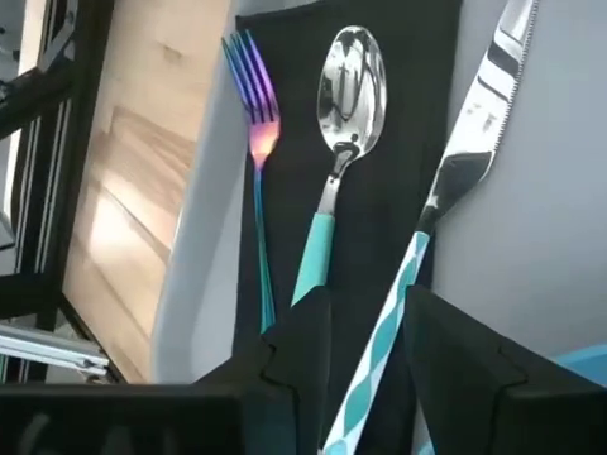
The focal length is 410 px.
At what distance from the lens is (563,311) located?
0.502 feet

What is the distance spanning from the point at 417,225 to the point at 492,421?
0.418 feet

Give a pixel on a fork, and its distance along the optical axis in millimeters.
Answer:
(257,140), 233 millimeters

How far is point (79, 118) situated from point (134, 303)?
172 mm

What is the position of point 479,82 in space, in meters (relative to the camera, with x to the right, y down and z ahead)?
(0.072, -0.059, 0.163)

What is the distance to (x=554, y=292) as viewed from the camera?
0.15 m

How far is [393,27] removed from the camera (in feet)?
0.58

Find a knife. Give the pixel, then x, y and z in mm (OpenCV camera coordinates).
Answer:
(465,166), at (69, -26, 170)

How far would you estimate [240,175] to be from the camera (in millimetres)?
247

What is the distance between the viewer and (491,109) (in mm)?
163

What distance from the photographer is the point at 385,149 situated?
18.6cm

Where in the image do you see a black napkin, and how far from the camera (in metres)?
[409, 115], 0.178 metres

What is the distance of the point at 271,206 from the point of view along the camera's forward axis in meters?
0.23

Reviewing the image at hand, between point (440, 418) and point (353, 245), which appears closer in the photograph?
point (440, 418)

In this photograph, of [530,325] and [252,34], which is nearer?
[530,325]

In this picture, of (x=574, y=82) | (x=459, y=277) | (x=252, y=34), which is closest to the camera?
(x=574, y=82)

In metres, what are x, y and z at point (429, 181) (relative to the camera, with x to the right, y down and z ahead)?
(0.057, -0.021, 0.182)

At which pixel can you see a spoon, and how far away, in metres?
(333, 178), 0.202 metres

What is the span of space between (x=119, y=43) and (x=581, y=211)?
1.152ft

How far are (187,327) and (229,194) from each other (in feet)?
0.32

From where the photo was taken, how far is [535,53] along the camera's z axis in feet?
0.51
